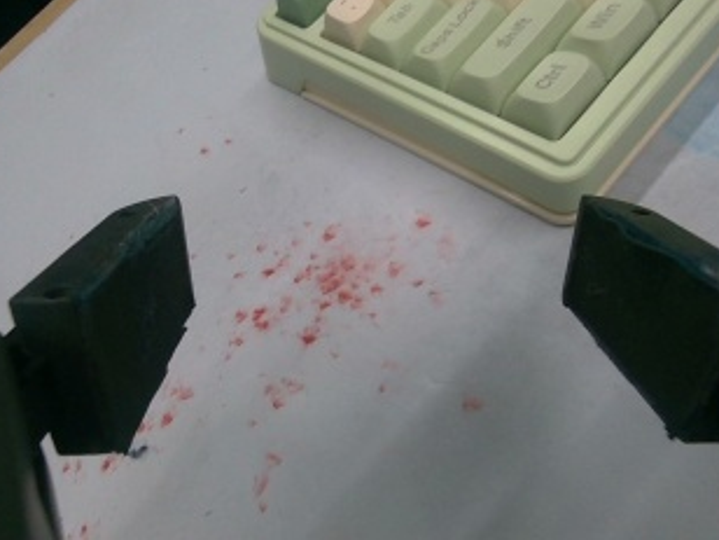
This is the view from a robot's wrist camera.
<question>How much jaw opening does the Ctrl key at pixel [556, 92] require? Use cm.</question>
<answer>I'd say 2.2 cm.</answer>
<question>From this vantage point, how far off is the Ctrl key at pixel [556, 92]? Use cm.</question>
<answer>It's 12.8 cm away.</answer>
<question>How far do you reckon the Ctrl key at pixel [556, 92] is from the keyboard at pixel [521, 78]? Use cm.</question>
<answer>My estimate is 1.4 cm.</answer>
<question>What's the depth of the keyboard at pixel [521, 78] in this frame? Use cm.</question>
<answer>Depth: 13.9 cm.</answer>
